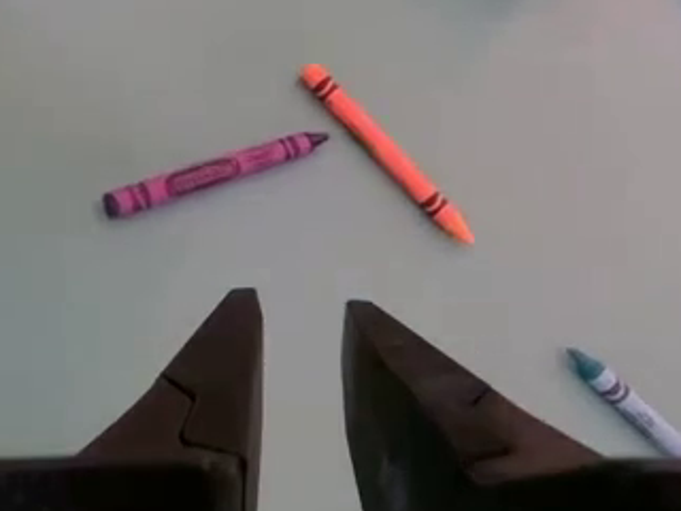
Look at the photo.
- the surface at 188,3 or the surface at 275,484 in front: the surface at 275,484
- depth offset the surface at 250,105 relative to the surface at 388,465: 0.17 metres
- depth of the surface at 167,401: 0.07 metres
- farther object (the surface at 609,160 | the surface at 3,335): the surface at 609,160
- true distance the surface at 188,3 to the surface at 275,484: 0.18 metres
